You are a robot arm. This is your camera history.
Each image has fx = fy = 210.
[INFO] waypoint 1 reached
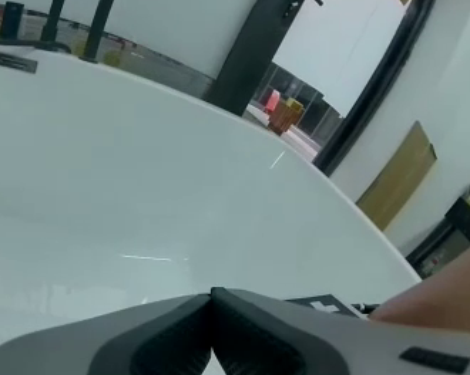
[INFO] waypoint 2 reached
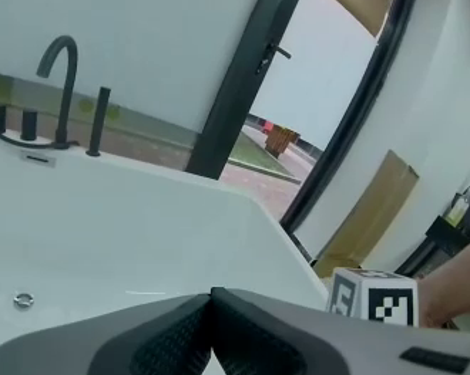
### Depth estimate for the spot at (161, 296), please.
~681 mm

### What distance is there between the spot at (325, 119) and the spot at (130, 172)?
~1192 mm

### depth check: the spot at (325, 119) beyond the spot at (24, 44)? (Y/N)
Y

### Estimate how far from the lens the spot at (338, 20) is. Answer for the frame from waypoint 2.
~976 mm

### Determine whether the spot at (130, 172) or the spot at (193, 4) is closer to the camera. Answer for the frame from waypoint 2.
The spot at (130, 172)

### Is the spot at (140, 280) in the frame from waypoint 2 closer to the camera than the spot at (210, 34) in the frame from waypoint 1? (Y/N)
Y

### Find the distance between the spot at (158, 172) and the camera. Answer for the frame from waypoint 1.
~473 mm

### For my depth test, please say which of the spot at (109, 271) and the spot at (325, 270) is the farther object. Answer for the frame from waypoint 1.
The spot at (109, 271)

